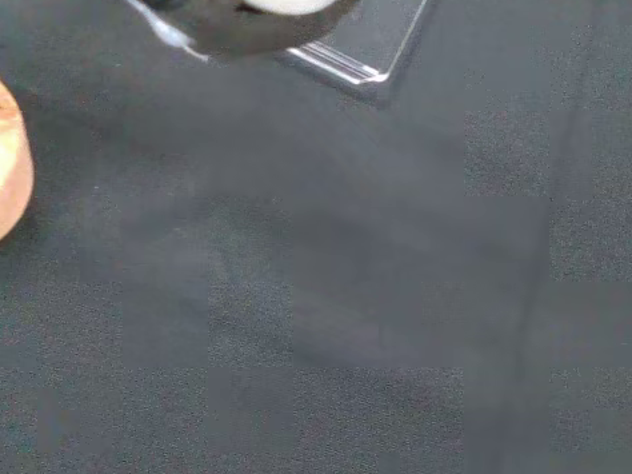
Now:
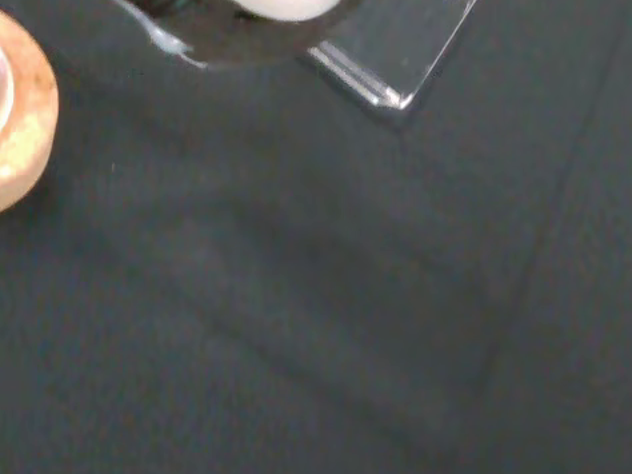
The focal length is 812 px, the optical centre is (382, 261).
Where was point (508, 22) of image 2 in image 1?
out of view
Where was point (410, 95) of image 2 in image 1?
[389, 67]
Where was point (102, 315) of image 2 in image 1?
[103, 329]
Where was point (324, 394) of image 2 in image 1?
[346, 372]
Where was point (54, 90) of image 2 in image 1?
[17, 116]
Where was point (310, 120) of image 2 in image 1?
[288, 110]
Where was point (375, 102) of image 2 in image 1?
[353, 80]
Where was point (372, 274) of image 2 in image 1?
[378, 246]
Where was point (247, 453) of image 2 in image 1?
[273, 442]
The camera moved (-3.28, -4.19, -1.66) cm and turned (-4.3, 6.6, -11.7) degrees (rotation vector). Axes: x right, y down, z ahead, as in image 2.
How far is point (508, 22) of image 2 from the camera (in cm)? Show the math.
Same point in image 1: out of view, so can't triangulate
Estimated depth ≈ 44.1 cm
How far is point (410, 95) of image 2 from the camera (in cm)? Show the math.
Same point in image 1: (389, 67)
Lens distortion: small
Corrected for the turn = (389, 67) rotated by (4.3, -6.6, 11.7) degrees = (342, -3)
Shift in y = -3 − 95 = -98 px
Pixels from centre = -3 − 261 = -264 px
Depth = (focal length × move down − pixels from centre × move ahead) ÷ shift = (812 × (-4.19) − (-264) × (-1.66)) ÷ (-98) = (-3402.28 − 438.24) ÷ (-98) = -3840.52 ÷ (-98) = 39.2 cm
